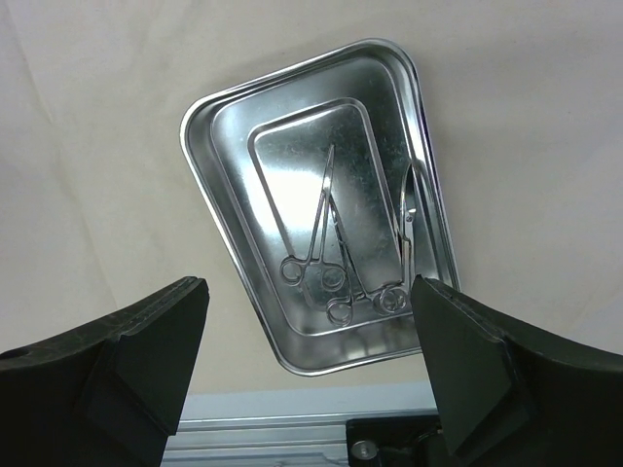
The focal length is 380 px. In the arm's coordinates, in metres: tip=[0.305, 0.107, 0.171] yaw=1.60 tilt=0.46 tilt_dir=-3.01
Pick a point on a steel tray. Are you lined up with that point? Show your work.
Steel tray: pixel (310, 156)
Spot straight below the gripper: (316, 171)
Gap right in the image ≈ -0.005 m
Gap up in the image ≈ 0.012 m
Image right, in the arm's axes = (cos(yaw), sin(yaw)) = (cos(1.60), sin(1.60)) = (-0.029, 1.000)
Image up, in the arm's axes = (-sin(yaw), cos(yaw)) = (-1.000, -0.029)
Move = gap right × image right + gap up × image up = -0.005 × (-0.029, 1.000) + 0.012 × (-1.000, -0.029) = (-0.012, -0.005) m
Goal = tip + move = (0.305, 0.107) + (-0.012, -0.005) = (0.293, 0.102) m
Length of the move = √((-0.012)² + (-0.005)²) = 0.013 m
Lined up (within 0.02 m)? 0.013 < 0.02, so yes
